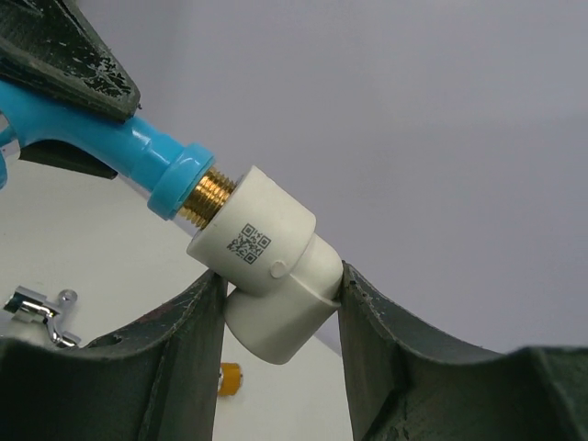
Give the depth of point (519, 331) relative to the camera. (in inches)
25.0 in.
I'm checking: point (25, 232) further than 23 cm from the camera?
Yes.
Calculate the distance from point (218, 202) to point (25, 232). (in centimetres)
47.5 cm.
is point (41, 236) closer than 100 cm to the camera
Yes.
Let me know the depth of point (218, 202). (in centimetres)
12.1 cm.
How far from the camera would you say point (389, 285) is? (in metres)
0.668 m.
